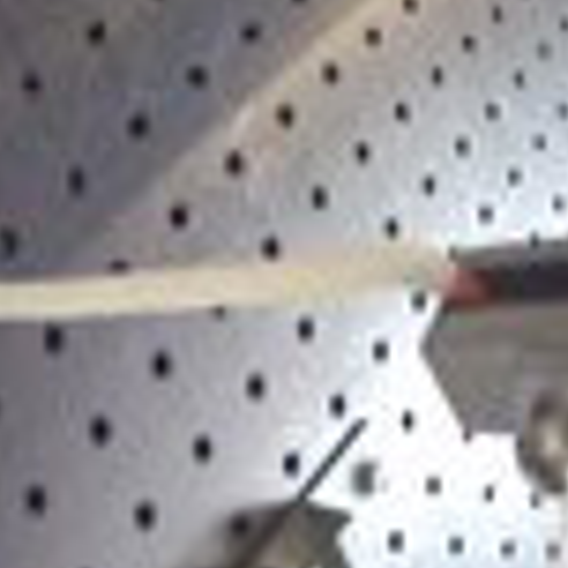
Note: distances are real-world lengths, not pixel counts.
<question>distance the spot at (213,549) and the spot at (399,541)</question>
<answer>3.3 inches</answer>
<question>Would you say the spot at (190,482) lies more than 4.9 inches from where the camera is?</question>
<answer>Yes</answer>
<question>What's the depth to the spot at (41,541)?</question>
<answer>8.3 inches</answer>
